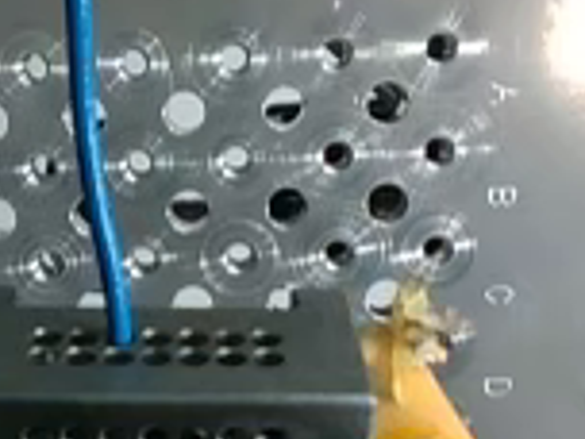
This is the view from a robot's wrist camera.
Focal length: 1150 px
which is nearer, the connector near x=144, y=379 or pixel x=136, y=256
The connector near x=144, y=379.
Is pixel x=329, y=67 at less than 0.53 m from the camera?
Yes.
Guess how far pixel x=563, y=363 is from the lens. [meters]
0.25 m.
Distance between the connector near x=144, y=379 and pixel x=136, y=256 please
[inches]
5 in.
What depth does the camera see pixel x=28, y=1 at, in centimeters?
23 cm.
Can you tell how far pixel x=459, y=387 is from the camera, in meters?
0.25 m.
